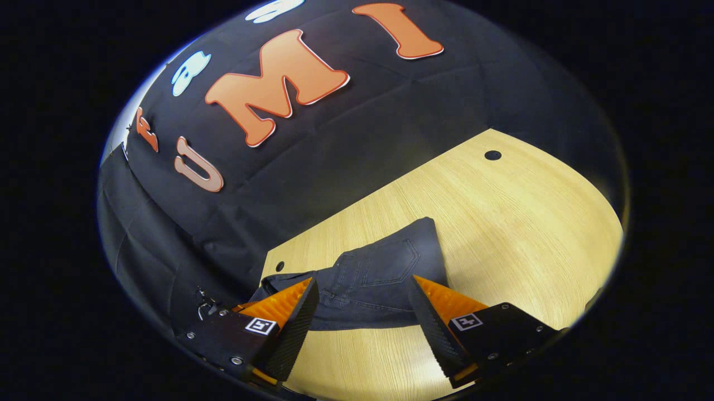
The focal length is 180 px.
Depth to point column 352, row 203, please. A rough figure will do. Maybe 67 cm.
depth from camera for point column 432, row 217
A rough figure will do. Point column 432, row 217 sits about 41 cm away.
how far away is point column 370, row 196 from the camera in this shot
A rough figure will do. I'd say 63 cm.
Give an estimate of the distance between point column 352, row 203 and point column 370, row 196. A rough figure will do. Straight line: 7 cm.
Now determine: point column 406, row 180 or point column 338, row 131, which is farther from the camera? That would be point column 406, row 180.
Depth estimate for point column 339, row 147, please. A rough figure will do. Roughly 50 cm.
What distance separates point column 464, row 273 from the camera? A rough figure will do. Roughly 27 cm.
